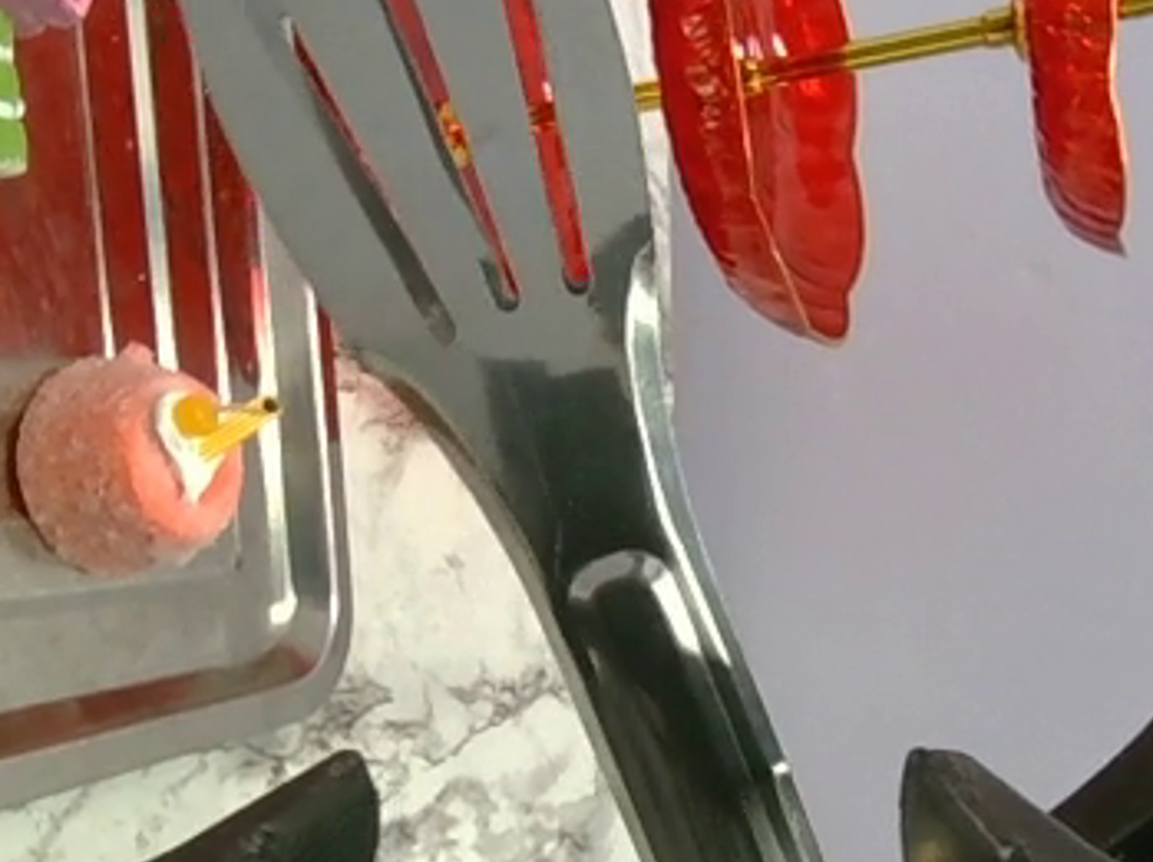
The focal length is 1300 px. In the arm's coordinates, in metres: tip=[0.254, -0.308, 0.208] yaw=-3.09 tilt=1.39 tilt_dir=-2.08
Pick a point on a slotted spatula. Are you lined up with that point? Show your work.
Slotted spatula: pixel (427, 104)
Spot straight below the gripper: left of the picture
Error right in the picture ≈ -0.026 m (measured parallel to the ground, though from here the point appears right of the landing spot)
Error up in the picture ≈ 0.071 m
Picture right, in the arm's axes = (cos(yaw), sin(yaw)) = (cos(-3.09), sin(-3.09)) = (-0.999, -0.052)
Picture up, in the arm's axes = (-sin(yaw), cos(yaw)) = (0.052, -0.999)
Move = error right × picture right + error up × picture up = -0.026 × (-0.999, -0.052) + 0.071 × (0.052, -0.999) = (0.030, -0.070) m
Target = tip + move = (0.254, -0.308) + (0.030, -0.070) = (0.284, -0.378) m
Distance to move = √(0.030² + (-0.070)²) = 0.076 m
Lined up (within 0.02 m)? 0.076 ≥ 0.02, so no
